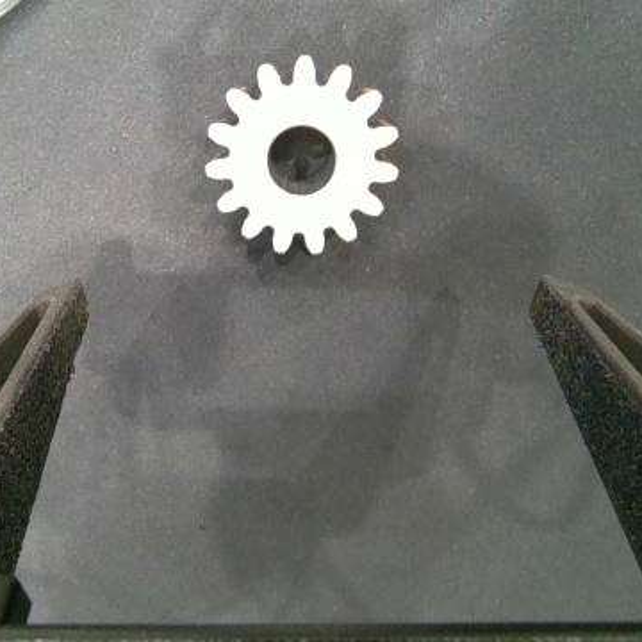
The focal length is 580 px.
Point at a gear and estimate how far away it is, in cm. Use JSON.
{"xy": [305, 106], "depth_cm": 12.5}
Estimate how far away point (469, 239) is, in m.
0.16
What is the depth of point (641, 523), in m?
0.09
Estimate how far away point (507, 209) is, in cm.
15.2
